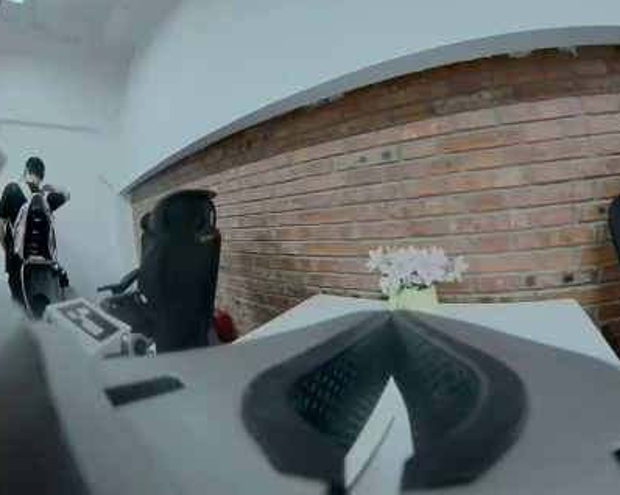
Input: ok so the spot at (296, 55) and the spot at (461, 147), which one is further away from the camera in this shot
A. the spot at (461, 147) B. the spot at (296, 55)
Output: B
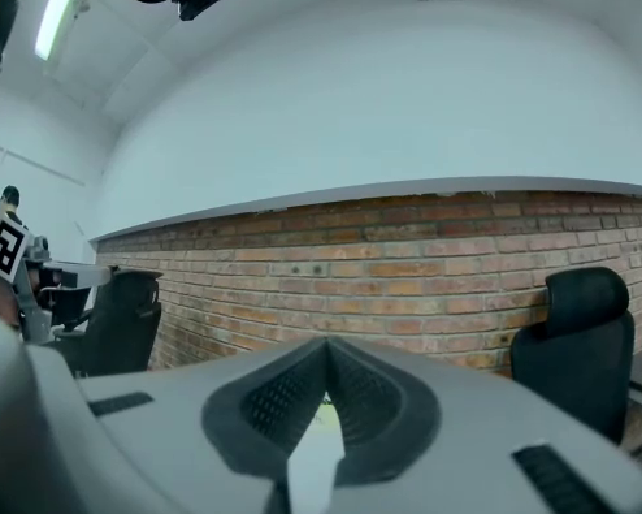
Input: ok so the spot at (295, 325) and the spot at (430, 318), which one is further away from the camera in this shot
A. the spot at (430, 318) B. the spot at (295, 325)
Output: B
